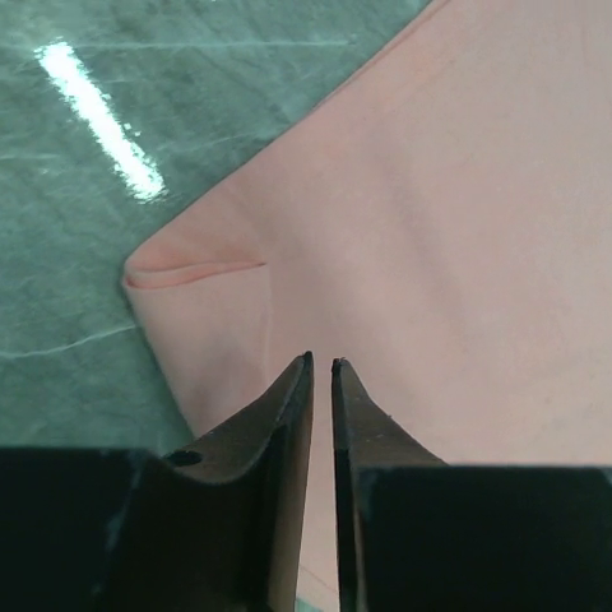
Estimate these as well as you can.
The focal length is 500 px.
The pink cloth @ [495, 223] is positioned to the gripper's right.
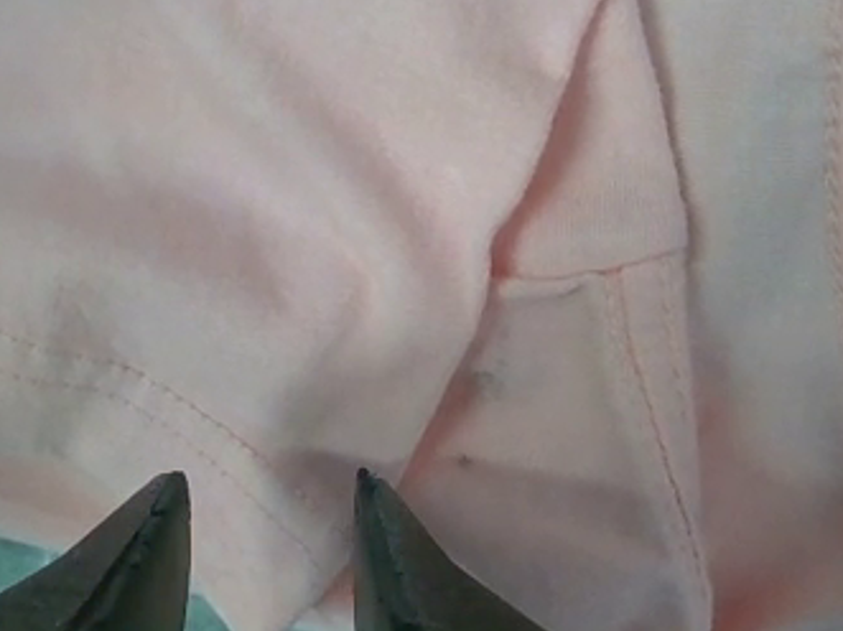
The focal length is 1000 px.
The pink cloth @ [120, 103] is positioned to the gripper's left.
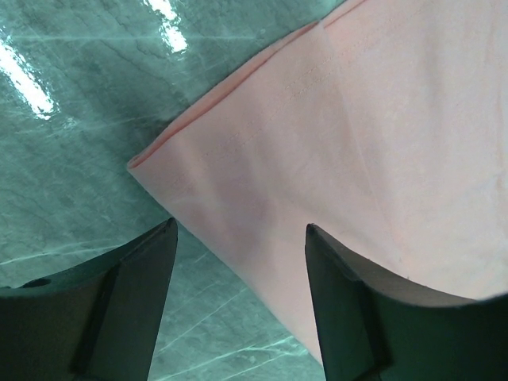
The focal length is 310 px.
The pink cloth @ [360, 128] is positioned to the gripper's right.
